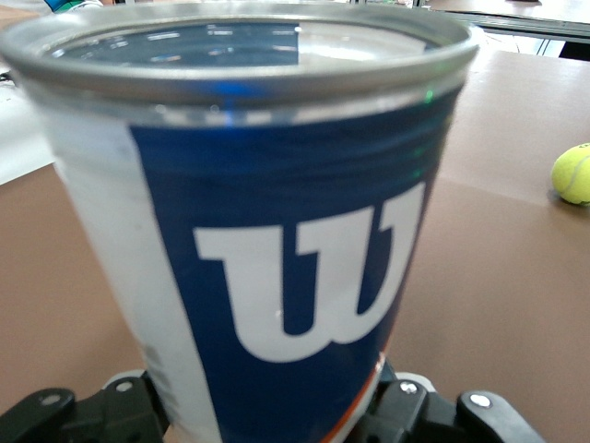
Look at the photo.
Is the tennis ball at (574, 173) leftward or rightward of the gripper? Right
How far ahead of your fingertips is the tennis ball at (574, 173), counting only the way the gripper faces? 210 mm
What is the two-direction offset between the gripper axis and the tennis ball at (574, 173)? Right by 295 mm / up by 97 mm
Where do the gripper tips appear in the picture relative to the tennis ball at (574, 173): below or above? Below
